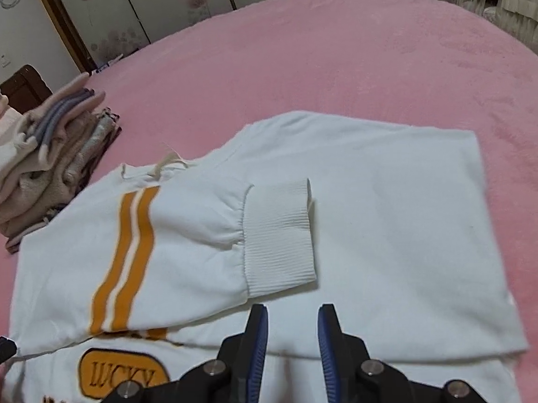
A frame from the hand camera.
The true width of the ribbed cuff at 280,238 is 4.6 cm.
From the lens, the ribbed cuff at 280,238 is about 18.6 cm away.
